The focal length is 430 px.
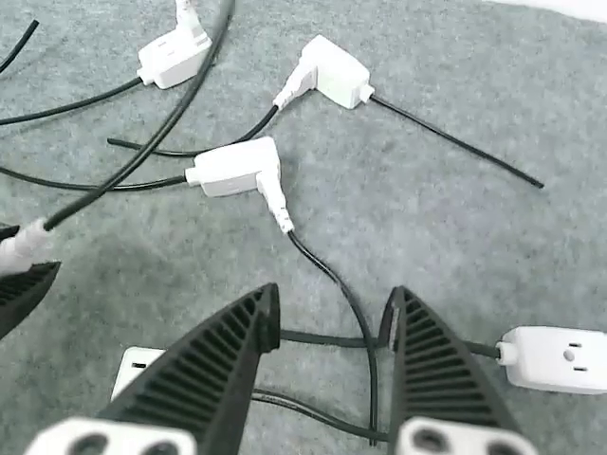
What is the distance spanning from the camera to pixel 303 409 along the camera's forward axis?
216 millimetres

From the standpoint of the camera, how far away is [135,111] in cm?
30.2

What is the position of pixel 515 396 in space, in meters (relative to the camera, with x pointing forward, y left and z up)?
(0.227, -0.107, -0.089)

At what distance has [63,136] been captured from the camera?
0.288 meters

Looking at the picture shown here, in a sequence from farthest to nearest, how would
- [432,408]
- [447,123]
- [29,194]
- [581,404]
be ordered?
[447,123]
[29,194]
[581,404]
[432,408]

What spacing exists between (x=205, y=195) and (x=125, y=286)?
0.072m

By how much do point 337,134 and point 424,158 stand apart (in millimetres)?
63

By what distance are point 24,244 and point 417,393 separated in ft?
0.514

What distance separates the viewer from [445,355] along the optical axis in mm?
106

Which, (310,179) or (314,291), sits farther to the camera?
(310,179)

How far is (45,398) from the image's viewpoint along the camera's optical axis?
0.706 ft

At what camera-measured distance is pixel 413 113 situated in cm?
31.5

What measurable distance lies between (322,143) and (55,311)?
192mm

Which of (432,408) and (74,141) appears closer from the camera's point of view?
(432,408)

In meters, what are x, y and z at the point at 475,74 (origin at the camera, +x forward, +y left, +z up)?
(0.336, -0.128, 0.121)

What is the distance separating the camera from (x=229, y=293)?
9.61 inches

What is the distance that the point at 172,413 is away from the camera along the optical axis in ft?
0.246

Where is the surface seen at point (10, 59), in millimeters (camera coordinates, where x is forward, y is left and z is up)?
(307, 218, 122)

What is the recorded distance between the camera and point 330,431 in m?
0.215

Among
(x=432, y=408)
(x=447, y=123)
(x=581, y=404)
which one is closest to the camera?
(x=432, y=408)

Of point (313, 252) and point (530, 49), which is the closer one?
point (313, 252)

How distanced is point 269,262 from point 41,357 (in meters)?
0.129

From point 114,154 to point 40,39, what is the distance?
0.132 metres
